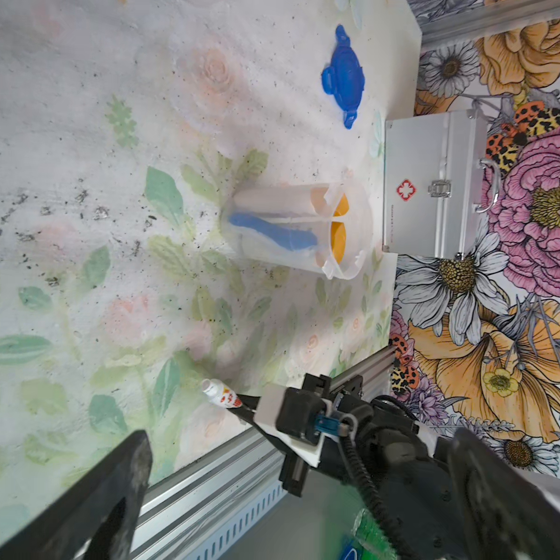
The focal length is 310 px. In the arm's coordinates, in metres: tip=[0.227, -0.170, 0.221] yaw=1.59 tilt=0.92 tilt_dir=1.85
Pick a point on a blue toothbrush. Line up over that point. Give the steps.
Blue toothbrush: pixel (273, 234)
Where the gripper would land: (64, 295)
Gap right in the picture ≈ 0.145 m
Gap up in the picture ≈ 0.030 m
Picture right, in the arm's axes = (cos(yaw), sin(yaw)) = (cos(1.59), sin(1.59)) = (-0.019, 1.000)
Picture up, in the arm's axes = (-sin(yaw), cos(yaw)) = (-1.000, -0.019)
Move = gap right × picture right + gap up × picture up = 0.145 × (-0.019, 1.000) + 0.030 × (-1.000, -0.019) = (-0.033, 0.144) m
Goal = tip + move = (0.227, -0.170) + (-0.033, 0.144) = (0.194, -0.026) m
Length of the move = √((-0.033)² + 0.144²) = 0.148 m
Lined up to begin with (within 0.02 m)? 0.148 ≥ 0.02, so no
